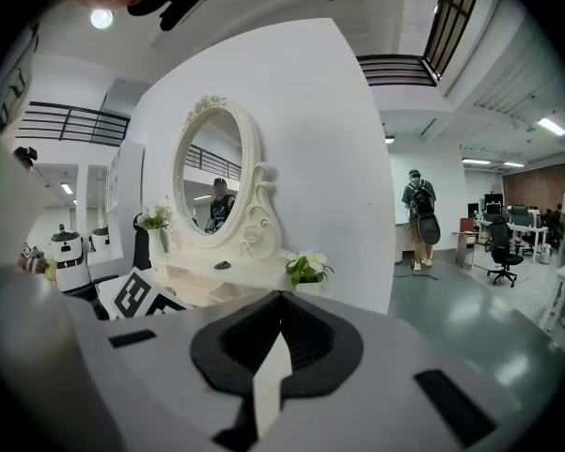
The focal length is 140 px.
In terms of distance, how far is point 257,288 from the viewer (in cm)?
33.2

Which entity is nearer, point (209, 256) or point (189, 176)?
point (209, 256)

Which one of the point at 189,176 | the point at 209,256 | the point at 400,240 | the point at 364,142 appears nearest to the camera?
the point at 364,142

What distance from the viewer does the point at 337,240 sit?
0.407 m

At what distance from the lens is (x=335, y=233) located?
0.409 metres

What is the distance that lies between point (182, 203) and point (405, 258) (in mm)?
3481

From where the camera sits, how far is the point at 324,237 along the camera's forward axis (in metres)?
0.422

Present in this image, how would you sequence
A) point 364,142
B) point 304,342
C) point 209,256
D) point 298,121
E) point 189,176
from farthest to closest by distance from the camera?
1. point 189,176
2. point 209,256
3. point 298,121
4. point 364,142
5. point 304,342

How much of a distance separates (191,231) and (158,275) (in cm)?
29.1

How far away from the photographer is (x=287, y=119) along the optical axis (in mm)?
428

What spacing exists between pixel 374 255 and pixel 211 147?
77.8 centimetres

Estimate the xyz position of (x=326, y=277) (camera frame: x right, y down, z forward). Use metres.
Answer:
(0.118, 0.139, 0.359)

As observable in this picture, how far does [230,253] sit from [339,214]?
404 mm

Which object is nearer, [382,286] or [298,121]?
[382,286]

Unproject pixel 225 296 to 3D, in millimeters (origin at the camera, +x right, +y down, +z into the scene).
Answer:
(-159, 196, 357)

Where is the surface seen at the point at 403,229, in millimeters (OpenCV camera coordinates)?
(2336, 82, 2244)

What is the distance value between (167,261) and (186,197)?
1.089 ft

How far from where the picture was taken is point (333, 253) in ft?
1.361

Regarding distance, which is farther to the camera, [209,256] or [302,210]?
[209,256]

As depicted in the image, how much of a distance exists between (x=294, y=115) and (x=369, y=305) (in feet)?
2.239

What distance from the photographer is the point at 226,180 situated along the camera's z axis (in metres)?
0.548

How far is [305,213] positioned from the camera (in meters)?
0.440

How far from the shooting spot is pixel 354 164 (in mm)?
368
